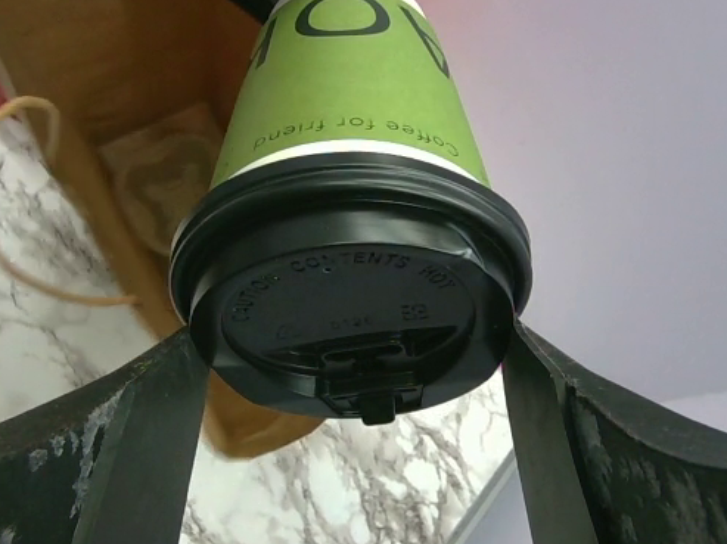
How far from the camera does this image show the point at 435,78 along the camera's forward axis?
0.154 m

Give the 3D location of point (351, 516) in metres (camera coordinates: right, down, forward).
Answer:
(-0.012, 0.258, 0.611)

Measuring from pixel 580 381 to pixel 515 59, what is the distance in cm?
64.0

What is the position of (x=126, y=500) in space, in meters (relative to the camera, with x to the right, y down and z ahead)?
(-0.040, 0.038, 0.098)

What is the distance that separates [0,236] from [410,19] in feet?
1.572

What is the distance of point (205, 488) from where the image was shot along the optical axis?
0.540 meters

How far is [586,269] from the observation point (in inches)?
28.79

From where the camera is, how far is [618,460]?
0.077 m

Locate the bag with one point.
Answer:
(96, 42)

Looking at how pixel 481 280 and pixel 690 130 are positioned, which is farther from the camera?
pixel 690 130

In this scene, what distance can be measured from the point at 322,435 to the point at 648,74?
0.509 m

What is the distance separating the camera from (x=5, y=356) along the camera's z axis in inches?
19.15

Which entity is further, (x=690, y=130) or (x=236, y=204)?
(x=690, y=130)

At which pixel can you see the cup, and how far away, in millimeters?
(344,93), 134 millimeters

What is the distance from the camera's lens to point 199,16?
36.3 cm

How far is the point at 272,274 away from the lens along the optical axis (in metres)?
0.113

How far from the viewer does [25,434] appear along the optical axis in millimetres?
84

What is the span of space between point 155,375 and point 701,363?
734 mm

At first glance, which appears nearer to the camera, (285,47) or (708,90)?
(285,47)

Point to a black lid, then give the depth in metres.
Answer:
(354, 304), 0.122 metres
